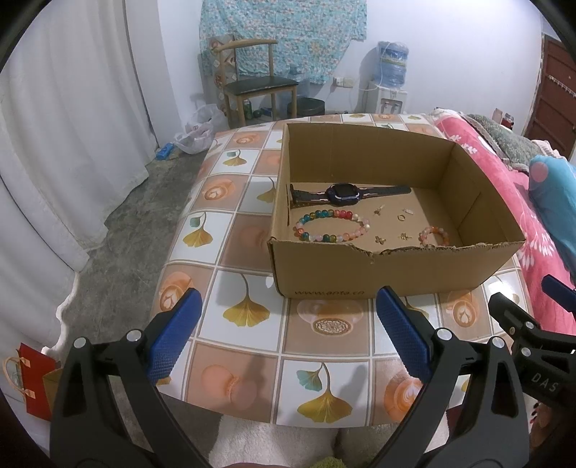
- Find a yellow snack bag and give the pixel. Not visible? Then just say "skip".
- skip
- Give me the depth of the open cardboard box located at (392, 274). Not visible? Then just say "skip".
- 187 mm
- What distance separates the dark watch from the camera? Not visible? Then just say "skip".
- 335 mm
- 2000 mm — is the wooden chair closer than that to the camera? Not visible? Then just say "skip".
- Yes
- Does the camera see the spot at pixel (119, 172) from a shorter distance than the spot at pixel (348, 261)?
- No
